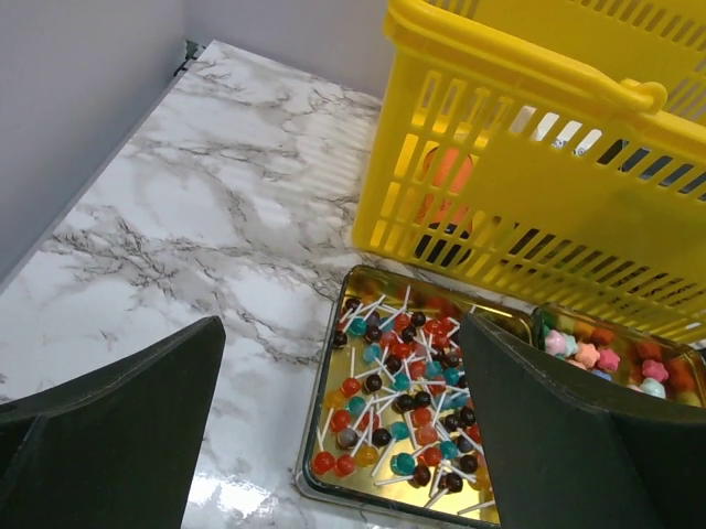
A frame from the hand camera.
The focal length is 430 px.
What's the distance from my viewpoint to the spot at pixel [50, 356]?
around 12.1 in

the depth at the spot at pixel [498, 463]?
around 4.2 in

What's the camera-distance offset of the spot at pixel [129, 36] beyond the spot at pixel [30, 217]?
around 3.1 in

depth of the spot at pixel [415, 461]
around 12.8 in

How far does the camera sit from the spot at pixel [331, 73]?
around 23.0 in

